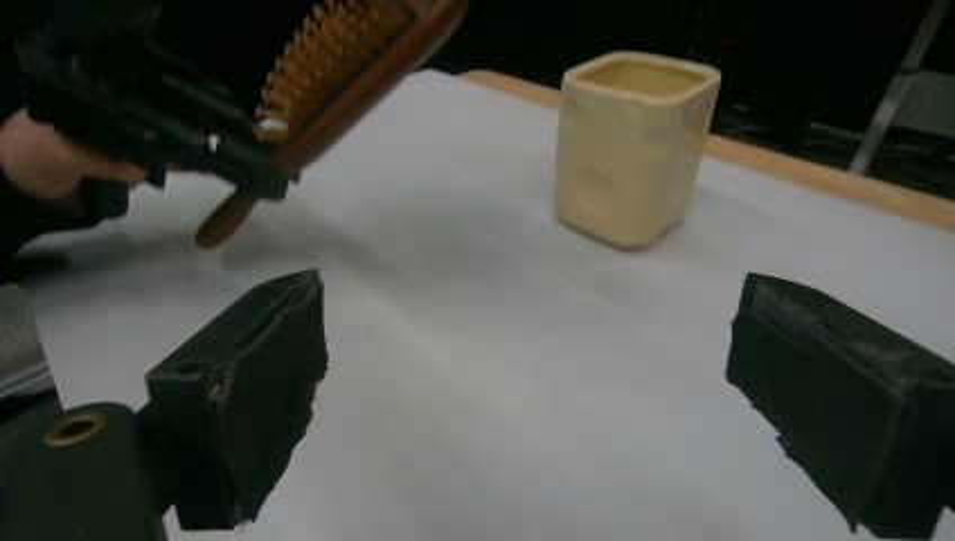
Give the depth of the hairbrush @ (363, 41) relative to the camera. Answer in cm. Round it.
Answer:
roughly 23 cm
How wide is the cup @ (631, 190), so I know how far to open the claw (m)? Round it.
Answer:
roughly 0.10 m
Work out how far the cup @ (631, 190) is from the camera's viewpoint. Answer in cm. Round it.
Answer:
roughly 31 cm
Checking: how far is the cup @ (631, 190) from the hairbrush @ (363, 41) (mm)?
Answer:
roughly 181 mm
